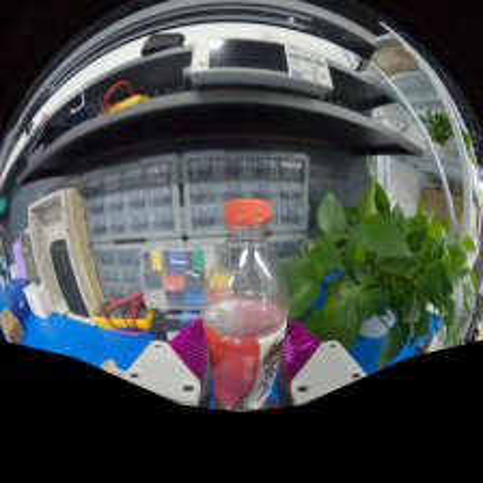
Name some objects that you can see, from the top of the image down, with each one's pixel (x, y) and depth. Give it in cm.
1. clear plastic drawer cabinet: [210, 177], 36.8 cm
2. clear plastic drawer cabinet: [139, 199], 35.9 cm
3. clear plastic drawer cabinet: [287, 246], 43.6 cm
4. clear plastic drawer cabinet: [117, 266], 39.7 cm
5. colorful component box: [173, 279], 36.5 cm
6. blue plastic object: [365, 350], 27.9 cm

